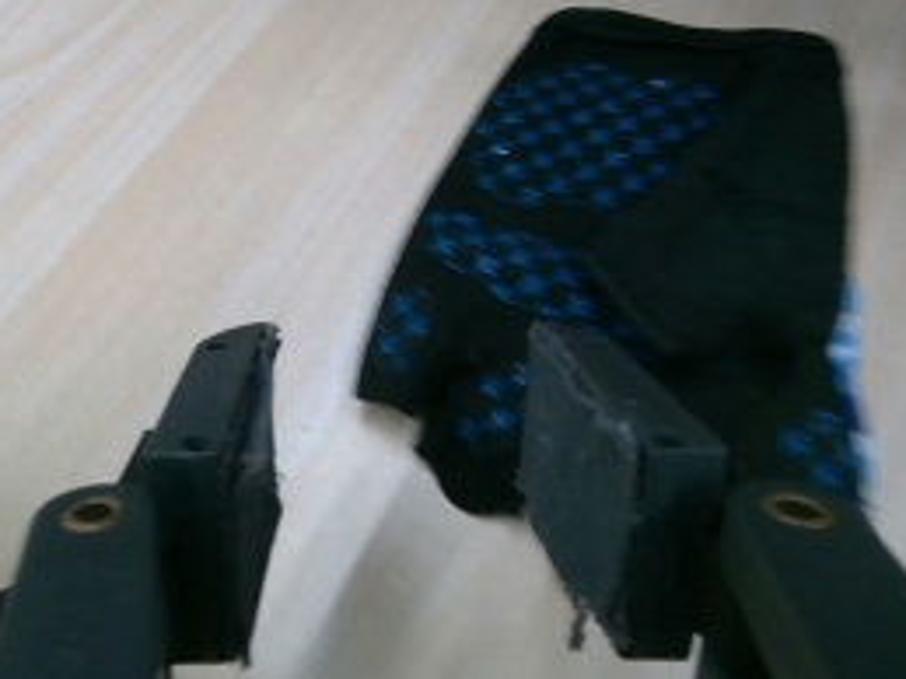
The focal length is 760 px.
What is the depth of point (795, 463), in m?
0.12
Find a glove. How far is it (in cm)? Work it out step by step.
Position in the image: (634, 215)
Opposite edges: (395, 268), (842, 250)
Size in the image = √((842 - 395)² + (268 - 250)²) = 447 px
Physical size ≈ 8.3 cm
Distance = focal length · physical size / size in the image = 760 · 8.3 / 447 = 14.1 cm
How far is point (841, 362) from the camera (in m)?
0.13
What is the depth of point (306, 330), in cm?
16.3
